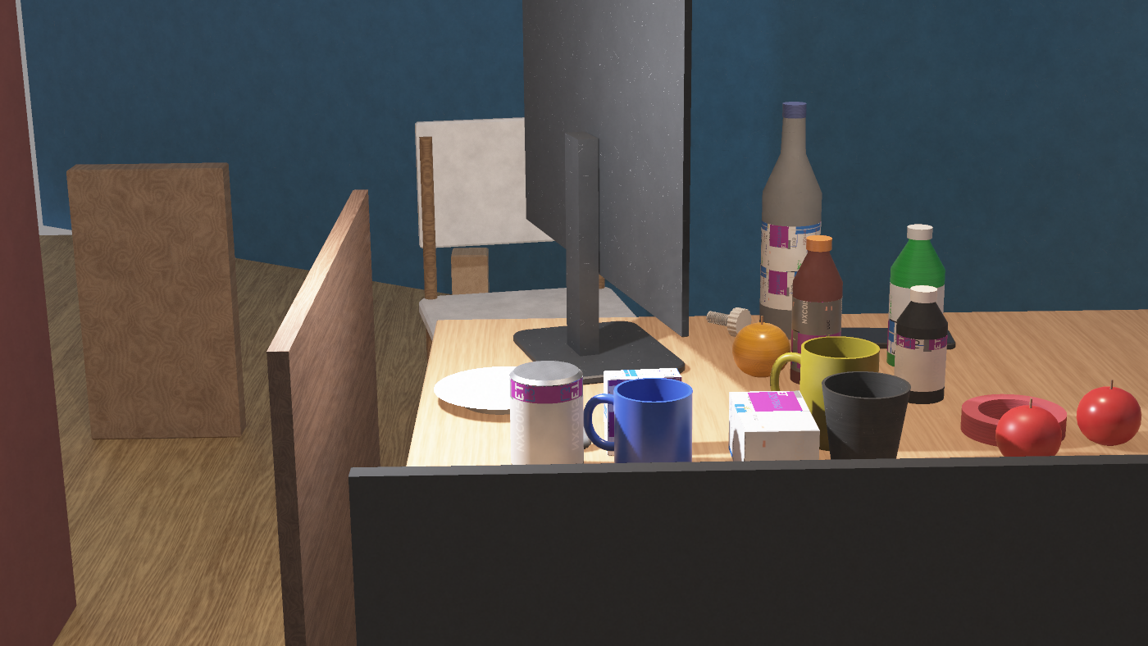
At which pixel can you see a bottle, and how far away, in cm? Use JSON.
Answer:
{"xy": [922, 346], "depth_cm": 186.6}

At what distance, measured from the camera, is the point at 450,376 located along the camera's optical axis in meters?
1.944

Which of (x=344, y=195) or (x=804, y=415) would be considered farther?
(x=344, y=195)

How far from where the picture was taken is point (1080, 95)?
4.165m

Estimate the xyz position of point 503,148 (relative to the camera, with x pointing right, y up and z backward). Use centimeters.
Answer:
(-15.3, 37.9, -359.4)

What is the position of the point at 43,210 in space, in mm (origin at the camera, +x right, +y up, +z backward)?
(-2091, 444, -6500)

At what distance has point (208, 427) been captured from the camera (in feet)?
13.546

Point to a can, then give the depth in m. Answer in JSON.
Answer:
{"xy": [546, 413], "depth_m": 1.631}

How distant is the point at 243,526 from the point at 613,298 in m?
0.949

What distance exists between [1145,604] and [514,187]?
95.16 inches

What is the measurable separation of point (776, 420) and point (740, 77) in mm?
3145

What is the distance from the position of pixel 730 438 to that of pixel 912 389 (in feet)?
0.888

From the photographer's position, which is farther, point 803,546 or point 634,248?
point 634,248

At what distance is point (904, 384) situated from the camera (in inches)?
65.73

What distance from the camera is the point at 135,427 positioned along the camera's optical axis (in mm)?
4124

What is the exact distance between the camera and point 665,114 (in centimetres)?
174.7

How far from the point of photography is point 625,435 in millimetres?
1652

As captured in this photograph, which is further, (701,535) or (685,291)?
(685,291)

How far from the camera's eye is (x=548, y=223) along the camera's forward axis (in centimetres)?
222.2
